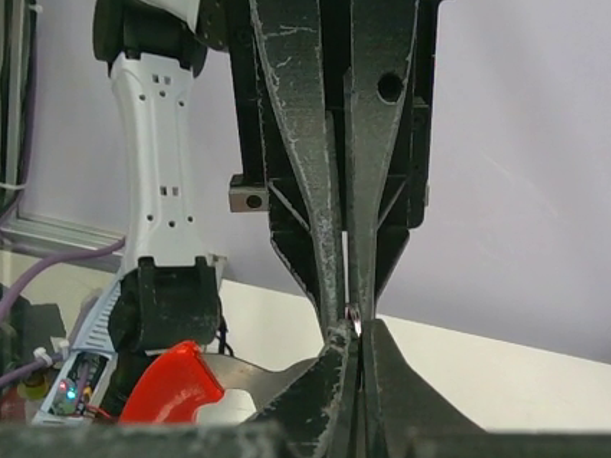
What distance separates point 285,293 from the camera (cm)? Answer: 86.1 centimetres
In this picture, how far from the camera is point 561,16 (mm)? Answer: 698 millimetres
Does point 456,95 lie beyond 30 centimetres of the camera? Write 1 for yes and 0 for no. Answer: 1
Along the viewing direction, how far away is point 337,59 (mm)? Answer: 175 millimetres
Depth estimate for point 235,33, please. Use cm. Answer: 19.2 centimetres
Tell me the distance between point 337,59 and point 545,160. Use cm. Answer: 68.9 centimetres
